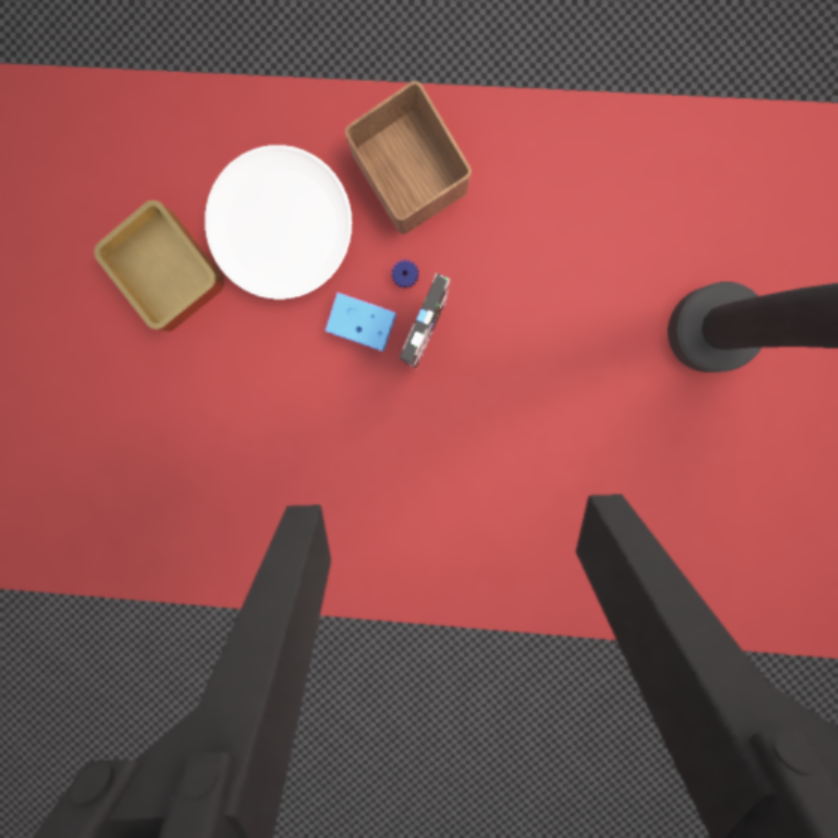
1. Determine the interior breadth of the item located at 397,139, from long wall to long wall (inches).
3 inches
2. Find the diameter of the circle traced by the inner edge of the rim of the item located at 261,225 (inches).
6 inches
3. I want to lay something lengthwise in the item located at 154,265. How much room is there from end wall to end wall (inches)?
4 inches
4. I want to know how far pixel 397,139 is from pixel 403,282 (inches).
6 inches
